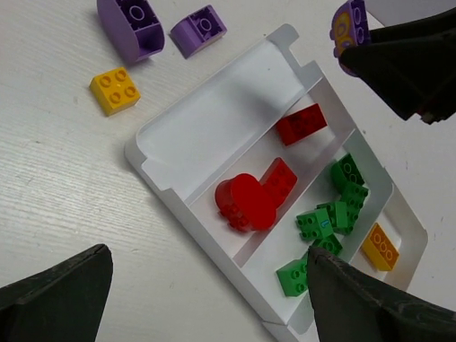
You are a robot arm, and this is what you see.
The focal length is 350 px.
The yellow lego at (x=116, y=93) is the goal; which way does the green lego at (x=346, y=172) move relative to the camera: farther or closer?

closer

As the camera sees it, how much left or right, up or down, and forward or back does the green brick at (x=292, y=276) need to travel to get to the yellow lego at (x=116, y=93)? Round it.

left 17 centimetres, up 17 centimetres, back 7 centimetres

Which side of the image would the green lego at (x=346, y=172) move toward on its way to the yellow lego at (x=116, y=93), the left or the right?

left

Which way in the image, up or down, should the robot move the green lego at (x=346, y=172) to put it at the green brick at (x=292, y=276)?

down

